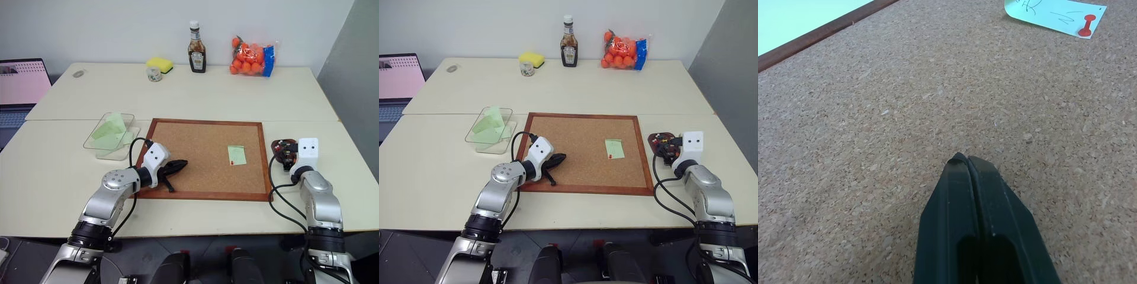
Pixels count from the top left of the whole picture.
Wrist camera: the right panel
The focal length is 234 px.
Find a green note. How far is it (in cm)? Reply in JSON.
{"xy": [1055, 13], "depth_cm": 18.5}
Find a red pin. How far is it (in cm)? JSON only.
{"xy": [1087, 25], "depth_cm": 17.1}
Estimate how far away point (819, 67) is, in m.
0.168
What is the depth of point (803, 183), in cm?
11.0
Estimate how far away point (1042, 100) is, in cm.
12.9
